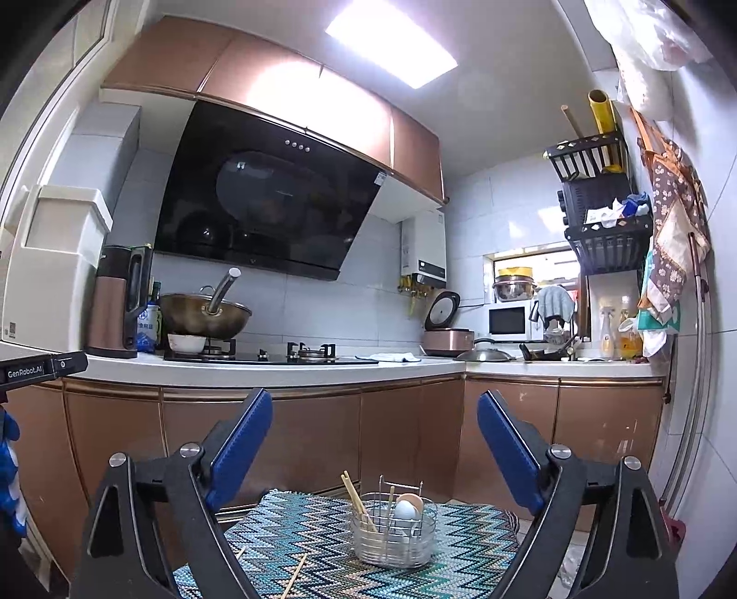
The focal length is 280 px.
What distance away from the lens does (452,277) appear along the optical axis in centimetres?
198.5

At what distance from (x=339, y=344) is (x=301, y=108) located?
115.2cm

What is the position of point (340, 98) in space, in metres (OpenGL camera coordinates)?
(-0.162, 0.993, -1.029)

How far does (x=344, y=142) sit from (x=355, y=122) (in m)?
0.163

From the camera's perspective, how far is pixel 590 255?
39.46 inches

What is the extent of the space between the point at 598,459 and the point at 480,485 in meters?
0.566

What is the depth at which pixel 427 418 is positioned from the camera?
1.049m

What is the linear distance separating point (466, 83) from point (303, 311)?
1.484 m

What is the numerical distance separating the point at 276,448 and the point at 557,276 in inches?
67.88

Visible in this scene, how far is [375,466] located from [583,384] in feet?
2.677

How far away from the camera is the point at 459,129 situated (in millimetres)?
1456

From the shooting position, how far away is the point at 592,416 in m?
0.775

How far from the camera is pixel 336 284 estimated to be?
1.492 m

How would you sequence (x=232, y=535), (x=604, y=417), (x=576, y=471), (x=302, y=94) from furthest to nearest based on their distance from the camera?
(x=302, y=94), (x=604, y=417), (x=232, y=535), (x=576, y=471)

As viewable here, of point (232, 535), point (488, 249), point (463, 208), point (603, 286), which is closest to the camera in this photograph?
point (232, 535)

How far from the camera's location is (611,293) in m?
1.152

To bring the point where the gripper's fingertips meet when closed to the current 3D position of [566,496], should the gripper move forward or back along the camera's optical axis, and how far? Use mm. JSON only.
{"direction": "back", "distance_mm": 74}

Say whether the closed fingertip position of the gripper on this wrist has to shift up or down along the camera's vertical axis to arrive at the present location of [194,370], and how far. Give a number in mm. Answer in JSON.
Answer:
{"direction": "down", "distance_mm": 86}

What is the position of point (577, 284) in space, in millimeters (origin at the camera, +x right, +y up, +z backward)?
(1142, 165, -1307)

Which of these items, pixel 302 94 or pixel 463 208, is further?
pixel 463 208

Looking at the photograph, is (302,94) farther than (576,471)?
Yes

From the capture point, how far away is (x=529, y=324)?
1.487 metres

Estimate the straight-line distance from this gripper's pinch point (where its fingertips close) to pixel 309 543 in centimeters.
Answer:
53.0

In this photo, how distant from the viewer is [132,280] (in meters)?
0.477

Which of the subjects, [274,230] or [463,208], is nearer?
[274,230]

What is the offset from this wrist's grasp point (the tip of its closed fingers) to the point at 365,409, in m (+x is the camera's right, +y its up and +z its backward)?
(-0.032, -0.258, -0.719)

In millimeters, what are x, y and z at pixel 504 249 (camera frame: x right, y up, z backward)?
(856, 430, -1721)
